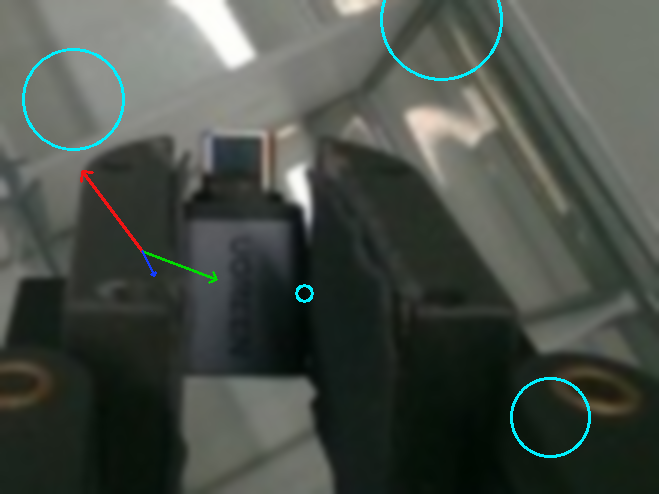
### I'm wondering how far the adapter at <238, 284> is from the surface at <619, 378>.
~3.3 cm.

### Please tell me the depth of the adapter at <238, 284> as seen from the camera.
~9.3 cm.

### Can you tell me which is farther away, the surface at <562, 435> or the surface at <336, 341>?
The surface at <336, 341>.

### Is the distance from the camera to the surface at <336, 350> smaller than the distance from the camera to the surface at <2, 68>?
Yes.

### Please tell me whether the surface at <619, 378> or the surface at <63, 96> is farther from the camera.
The surface at <63, 96>.

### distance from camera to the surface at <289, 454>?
~16.3 cm.

